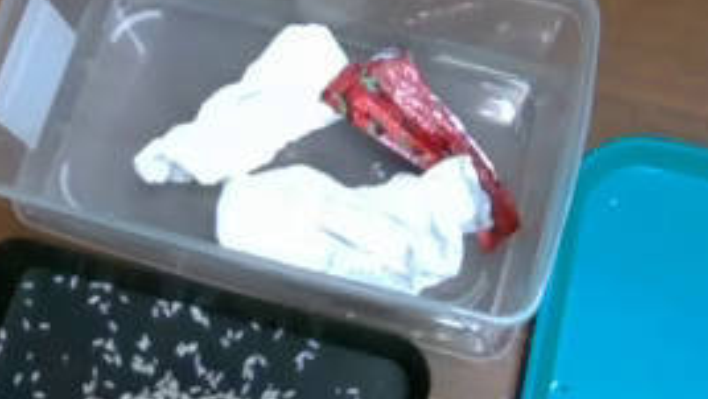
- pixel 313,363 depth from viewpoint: 50.3 centimeters
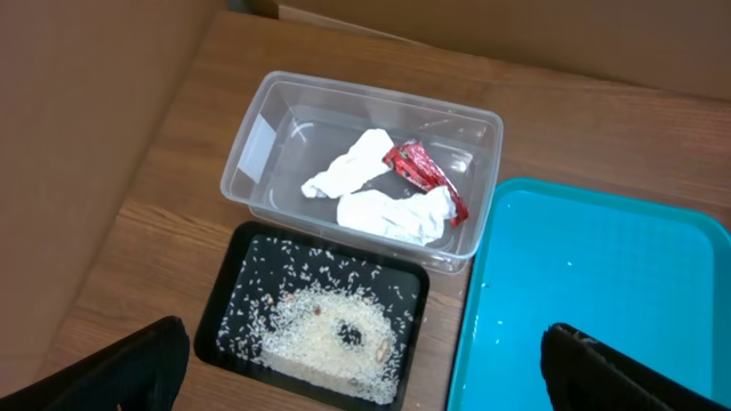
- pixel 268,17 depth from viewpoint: 70.3 centimeters
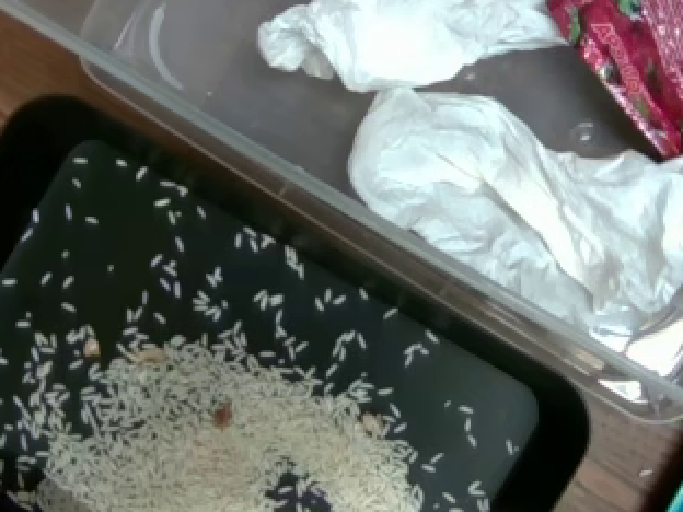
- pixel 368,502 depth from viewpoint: 31.2 centimeters
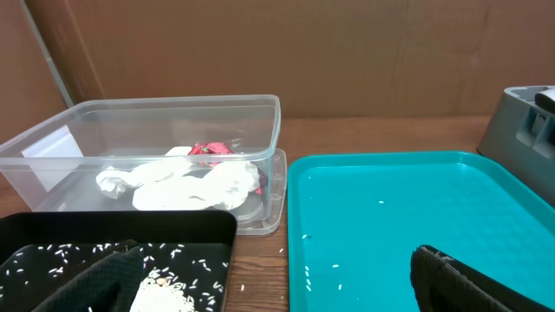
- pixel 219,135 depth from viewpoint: 46.6 centimeters
